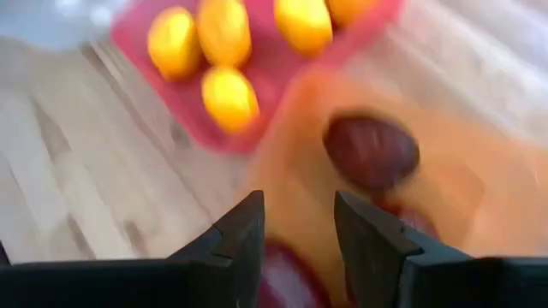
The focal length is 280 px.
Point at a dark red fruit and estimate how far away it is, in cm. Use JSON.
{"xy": [371, 151], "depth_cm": 20.5}
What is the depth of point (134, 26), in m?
0.286
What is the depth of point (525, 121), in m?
0.239
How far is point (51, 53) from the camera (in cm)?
38.0
